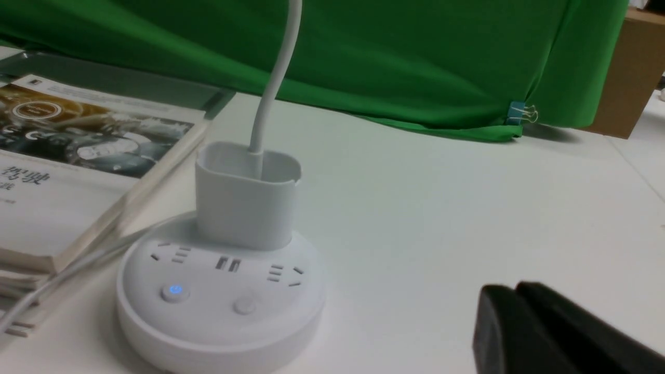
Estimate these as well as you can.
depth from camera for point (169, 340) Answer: approximately 248mm
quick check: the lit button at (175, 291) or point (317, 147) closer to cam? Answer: the lit button at (175, 291)
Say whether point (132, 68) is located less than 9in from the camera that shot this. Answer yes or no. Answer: no
